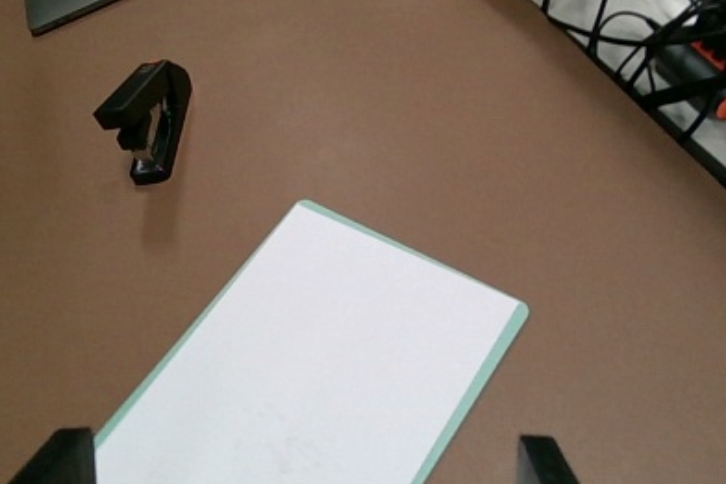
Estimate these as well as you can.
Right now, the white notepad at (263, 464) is 345 millimeters from the gripper tips.
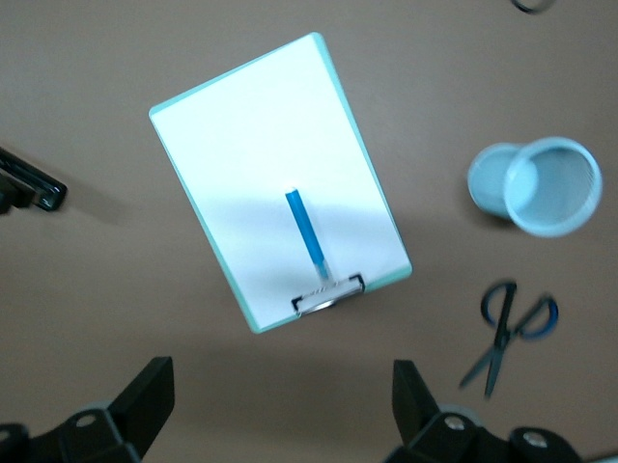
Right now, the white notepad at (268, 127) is 335 millimeters from the gripper tips.
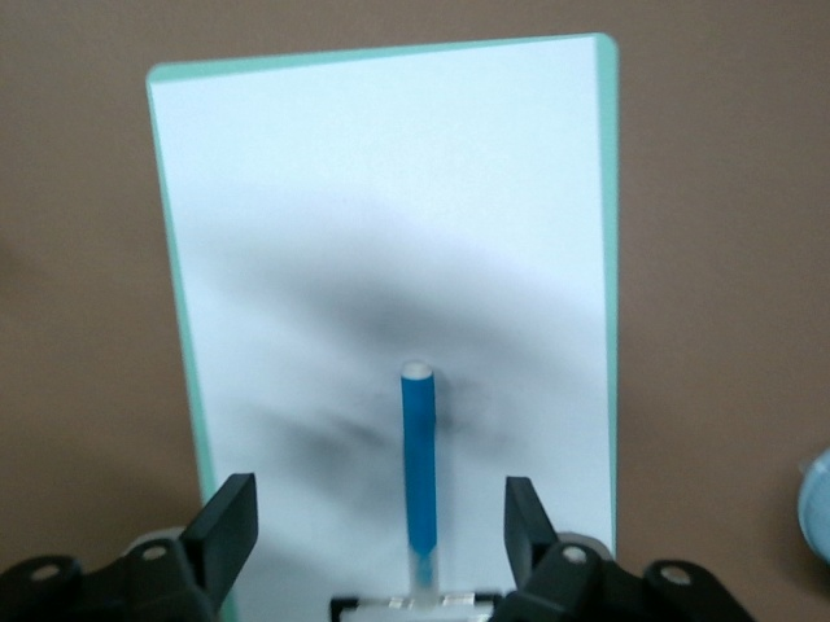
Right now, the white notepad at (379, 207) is 138 millimeters from the gripper tips.
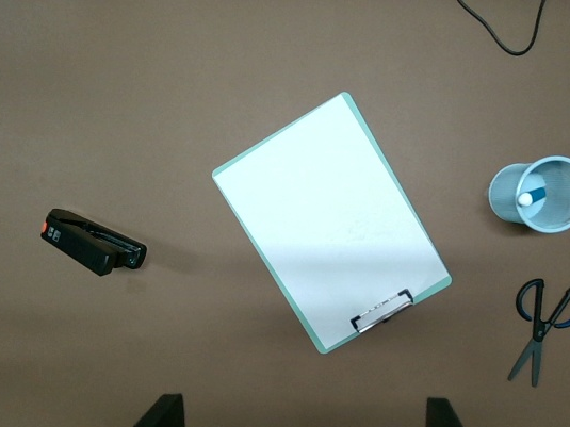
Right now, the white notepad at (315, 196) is 440 millimeters from the gripper tips.
